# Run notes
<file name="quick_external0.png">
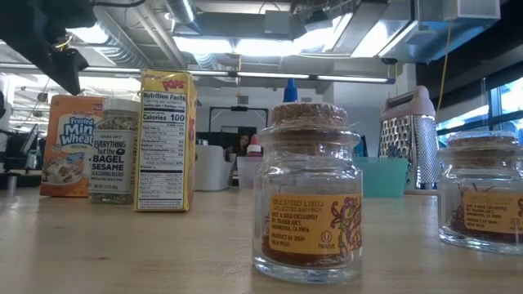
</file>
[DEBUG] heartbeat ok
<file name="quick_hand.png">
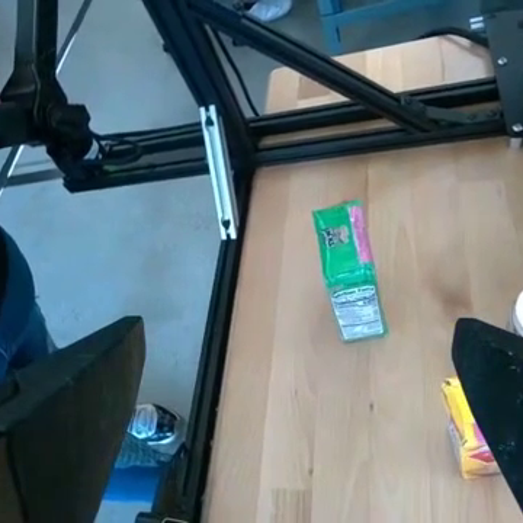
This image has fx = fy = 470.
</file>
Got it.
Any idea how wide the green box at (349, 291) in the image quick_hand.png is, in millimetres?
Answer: 38 millimetres
